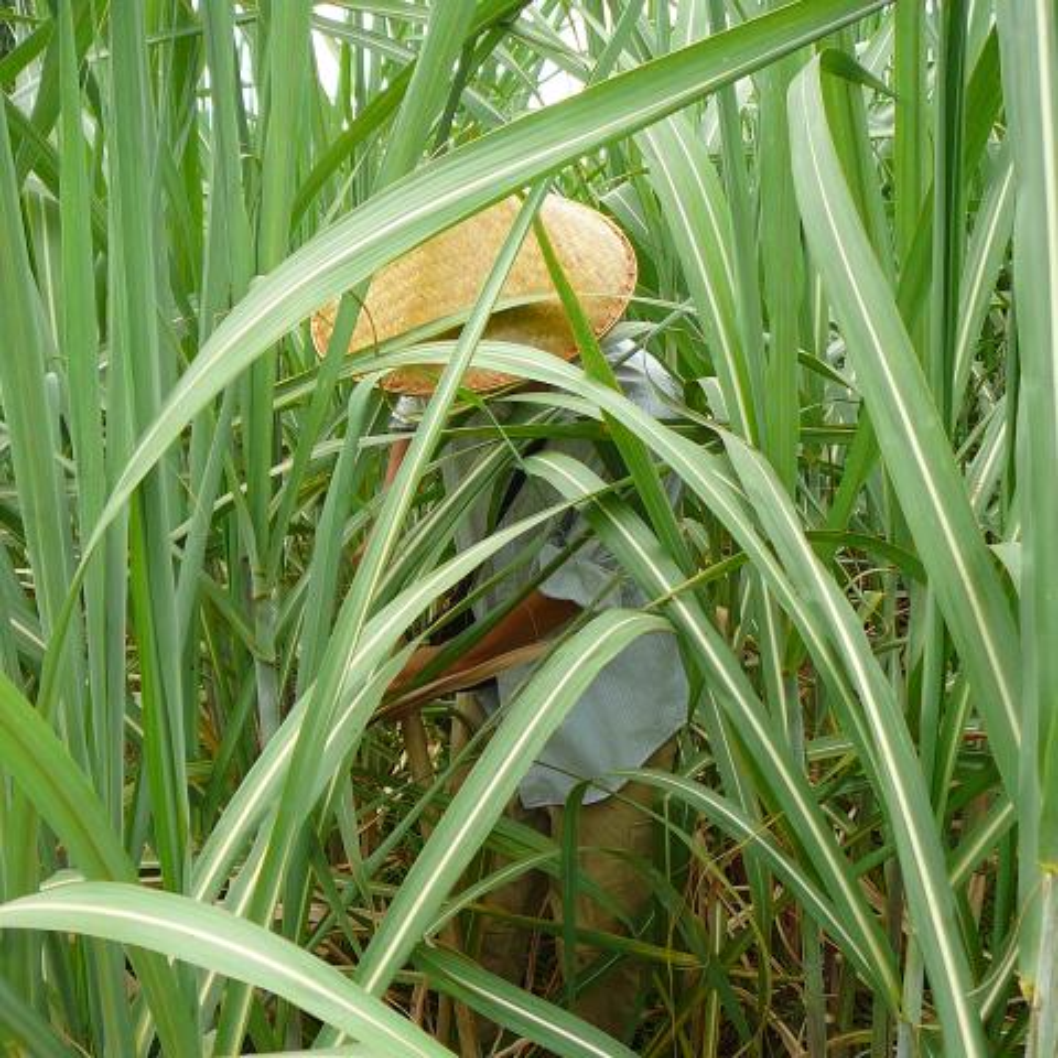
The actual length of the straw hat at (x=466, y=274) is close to 0.43 metres.
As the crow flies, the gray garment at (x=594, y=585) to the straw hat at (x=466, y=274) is 0.58 metres.
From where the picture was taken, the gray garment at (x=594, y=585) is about 3.27 metres away.
